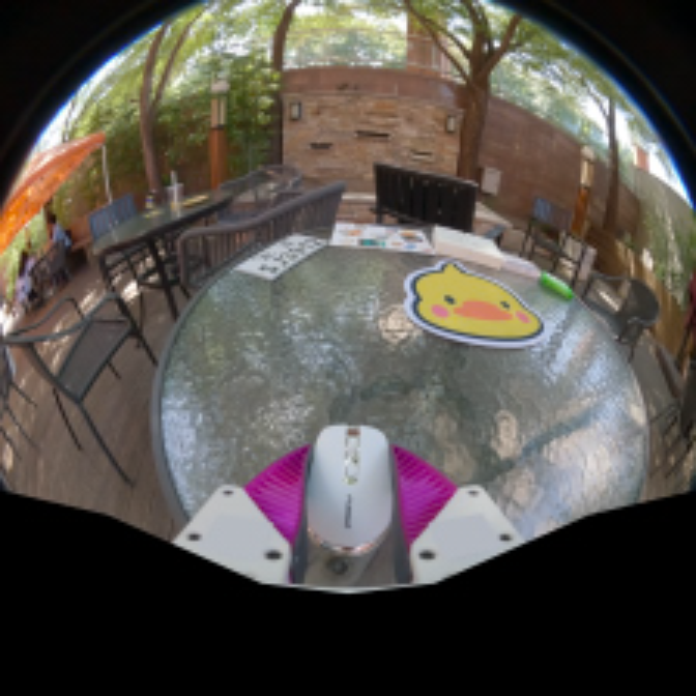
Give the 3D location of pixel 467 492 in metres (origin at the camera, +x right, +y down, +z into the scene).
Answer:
(0.049, 0.060, 0.092)

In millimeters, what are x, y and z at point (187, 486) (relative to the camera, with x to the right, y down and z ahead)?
(-126, 109, 164)

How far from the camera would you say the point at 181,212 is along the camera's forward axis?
851 mm

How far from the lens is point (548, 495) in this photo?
0.162 m

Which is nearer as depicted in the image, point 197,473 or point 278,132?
point 197,473

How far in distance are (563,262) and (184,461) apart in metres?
4.164

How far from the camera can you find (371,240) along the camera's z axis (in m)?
0.529

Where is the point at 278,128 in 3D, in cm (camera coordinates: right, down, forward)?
(-99.1, -307.4, 278.0)

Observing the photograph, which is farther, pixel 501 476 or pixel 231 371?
pixel 231 371

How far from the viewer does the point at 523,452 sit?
200mm

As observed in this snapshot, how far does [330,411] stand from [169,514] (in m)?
0.971

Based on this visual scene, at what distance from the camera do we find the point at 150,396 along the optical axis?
105.9cm

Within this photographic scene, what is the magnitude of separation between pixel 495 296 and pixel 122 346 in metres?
1.913

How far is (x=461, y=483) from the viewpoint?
0.183 m

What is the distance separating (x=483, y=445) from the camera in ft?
0.681

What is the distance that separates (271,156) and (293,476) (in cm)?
412.7

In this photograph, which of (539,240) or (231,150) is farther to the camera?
(231,150)

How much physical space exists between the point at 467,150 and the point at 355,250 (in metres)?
4.002

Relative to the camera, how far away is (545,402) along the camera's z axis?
0.242 metres

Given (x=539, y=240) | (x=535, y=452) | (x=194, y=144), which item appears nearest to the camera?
(x=535, y=452)

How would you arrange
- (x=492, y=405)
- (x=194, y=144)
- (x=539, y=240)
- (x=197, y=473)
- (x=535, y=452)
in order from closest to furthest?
1. (x=197, y=473)
2. (x=535, y=452)
3. (x=492, y=405)
4. (x=539, y=240)
5. (x=194, y=144)

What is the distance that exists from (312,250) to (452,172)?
4066mm

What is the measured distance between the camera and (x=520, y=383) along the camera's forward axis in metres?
0.262
